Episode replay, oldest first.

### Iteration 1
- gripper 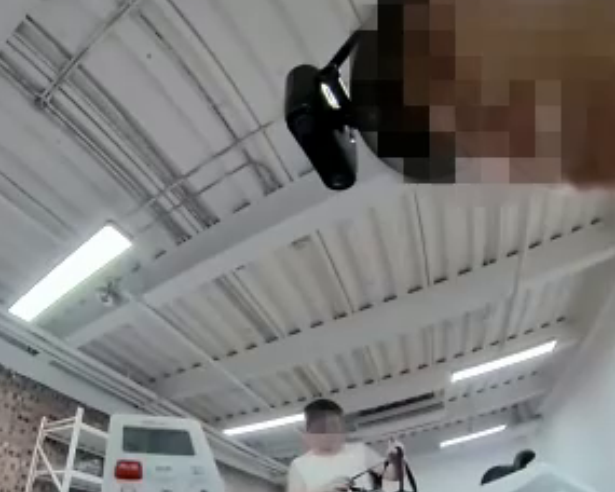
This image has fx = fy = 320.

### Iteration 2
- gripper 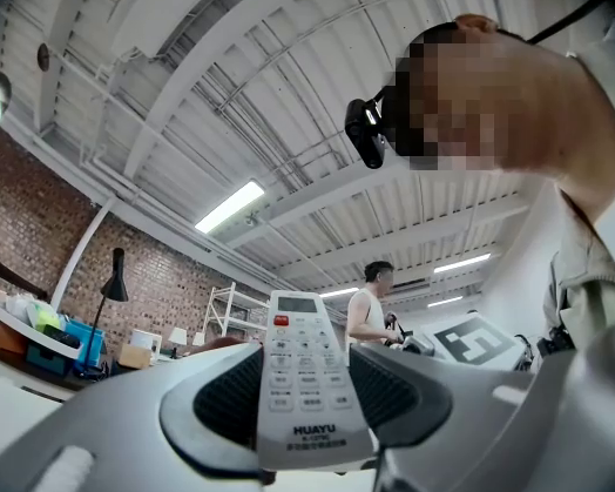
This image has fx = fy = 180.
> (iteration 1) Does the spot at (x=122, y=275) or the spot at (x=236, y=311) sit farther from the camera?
The spot at (x=236, y=311)
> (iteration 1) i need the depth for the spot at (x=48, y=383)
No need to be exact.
2.3 meters
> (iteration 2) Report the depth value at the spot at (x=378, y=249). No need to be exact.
3.2 meters
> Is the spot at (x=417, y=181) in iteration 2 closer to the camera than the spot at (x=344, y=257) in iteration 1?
Yes
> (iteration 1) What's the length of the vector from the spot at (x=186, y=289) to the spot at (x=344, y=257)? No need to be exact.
1.3 meters
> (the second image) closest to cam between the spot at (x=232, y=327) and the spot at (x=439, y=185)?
The spot at (x=439, y=185)
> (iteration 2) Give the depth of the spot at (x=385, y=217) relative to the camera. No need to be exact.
2.8 meters
